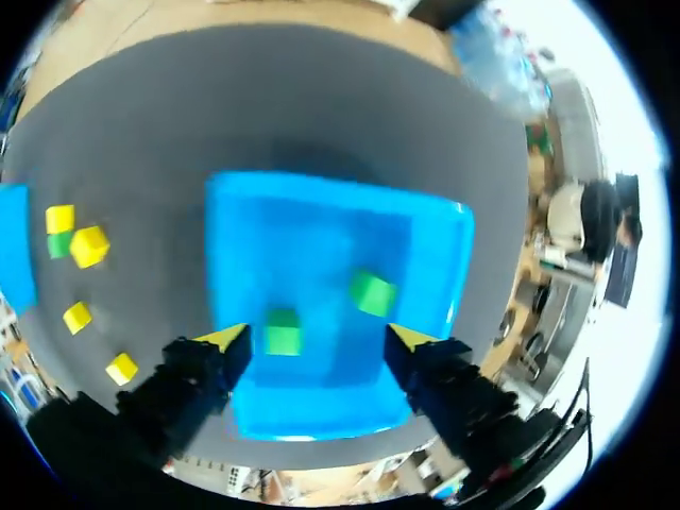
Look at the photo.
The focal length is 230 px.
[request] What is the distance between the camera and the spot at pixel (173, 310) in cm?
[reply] 18.6
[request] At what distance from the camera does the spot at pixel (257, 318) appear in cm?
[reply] 19.8
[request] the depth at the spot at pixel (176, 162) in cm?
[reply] 16.0
